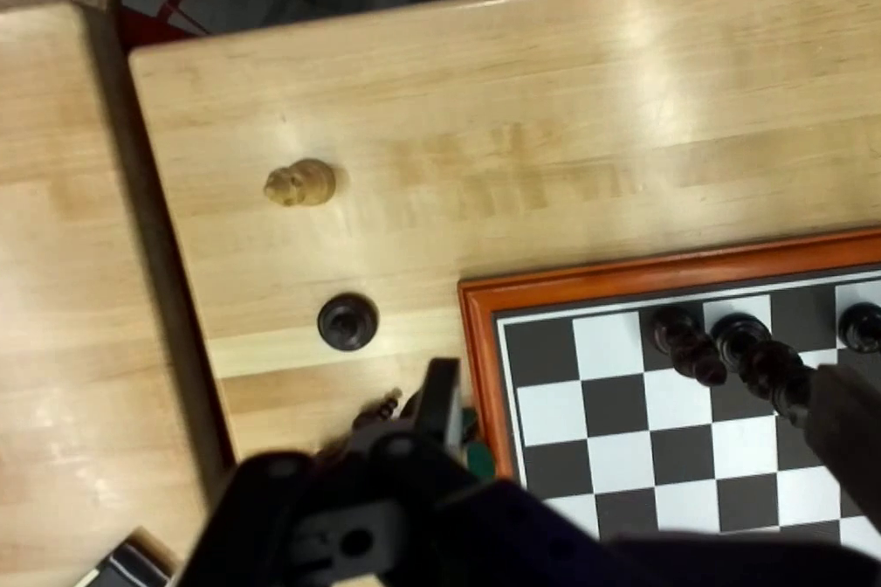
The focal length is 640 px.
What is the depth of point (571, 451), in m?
0.414
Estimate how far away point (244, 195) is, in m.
0.392
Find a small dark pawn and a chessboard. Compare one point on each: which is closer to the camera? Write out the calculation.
Small dark pawn: pixel (680, 339), depth: about 35.8 cm
Chessboard: pixel (653, 452), depth: about 41.4 cm
Compare the depths: 35.8 < 41.4
Closer: small dark pawn
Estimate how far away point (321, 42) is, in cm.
37.1
